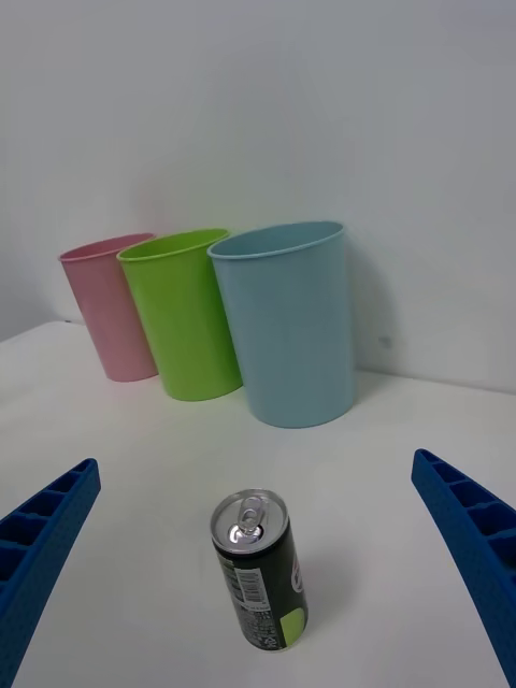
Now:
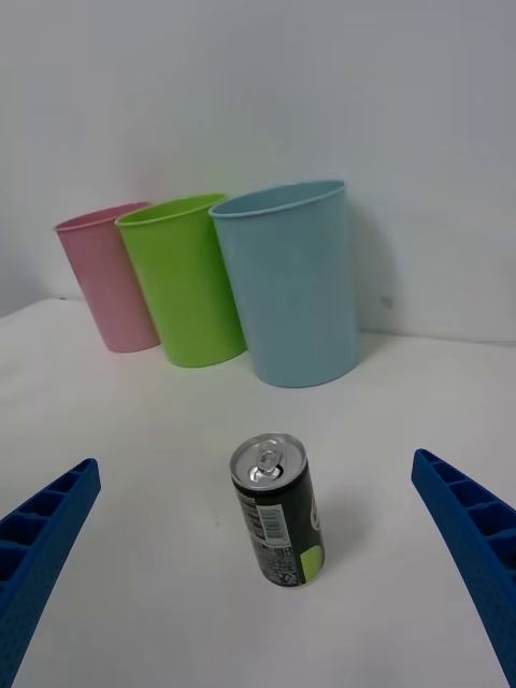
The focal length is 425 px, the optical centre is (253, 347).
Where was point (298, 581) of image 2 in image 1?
[278, 645]
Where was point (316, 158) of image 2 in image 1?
[317, 199]
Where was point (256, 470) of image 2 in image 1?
[236, 529]
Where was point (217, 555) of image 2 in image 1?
[198, 609]
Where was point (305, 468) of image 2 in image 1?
[287, 528]
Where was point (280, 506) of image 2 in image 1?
[258, 570]
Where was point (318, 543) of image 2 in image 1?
[300, 605]
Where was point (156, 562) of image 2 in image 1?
[136, 614]
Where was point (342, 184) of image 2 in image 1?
[340, 227]
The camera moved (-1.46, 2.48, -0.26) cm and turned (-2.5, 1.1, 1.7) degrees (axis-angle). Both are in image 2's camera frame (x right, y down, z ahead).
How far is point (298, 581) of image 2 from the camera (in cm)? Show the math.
In image 1: (278, 645)
Lens distortion: too large to triangulate
Depth by eye ≈ 30.2 cm
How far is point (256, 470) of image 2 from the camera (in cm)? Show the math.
In image 1: (236, 529)
Lens distortion: small
Corrected for the turn = (236, 529) rotated by (2.5, -1.1, -1.7) degrees = (233, 508)
Shift in y = 508 - 470 = 38 px
Pixels from centre = 508 - 347 = 161 px
Depth = (focal length * move down - pixels from centre * move ahead) / shift = (425 * 2.48 - 161 * (-0.26)) / 38 = (1054 - (-41.86)) / 38 = 1095.86 / 38 = 28.8 cm
